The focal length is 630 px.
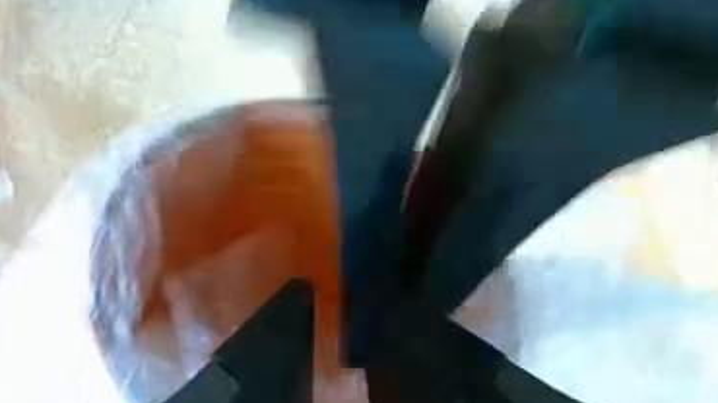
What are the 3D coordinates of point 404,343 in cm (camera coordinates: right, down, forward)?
(0.6, 1.8, 8.2)

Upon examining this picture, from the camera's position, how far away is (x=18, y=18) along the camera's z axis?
27.0cm

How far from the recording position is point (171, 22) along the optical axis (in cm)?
29.9

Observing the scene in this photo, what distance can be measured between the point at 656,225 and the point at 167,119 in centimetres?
23.8

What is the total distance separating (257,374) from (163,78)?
0.773 ft

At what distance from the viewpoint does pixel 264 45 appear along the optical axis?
12.17 inches

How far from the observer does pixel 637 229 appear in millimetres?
318

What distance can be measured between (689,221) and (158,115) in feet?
0.861

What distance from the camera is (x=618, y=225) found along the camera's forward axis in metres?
0.315

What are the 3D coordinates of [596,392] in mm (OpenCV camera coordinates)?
(91, 74, 257)

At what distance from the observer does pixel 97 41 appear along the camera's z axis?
0.277m

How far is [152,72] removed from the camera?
0.277 m

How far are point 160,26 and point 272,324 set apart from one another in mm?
249

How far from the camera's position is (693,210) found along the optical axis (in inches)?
13.27

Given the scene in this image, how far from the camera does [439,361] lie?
0.248ft

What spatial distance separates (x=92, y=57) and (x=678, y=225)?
0.291 m

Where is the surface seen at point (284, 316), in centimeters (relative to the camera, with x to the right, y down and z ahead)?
(-1.1, 1.6, 8.6)
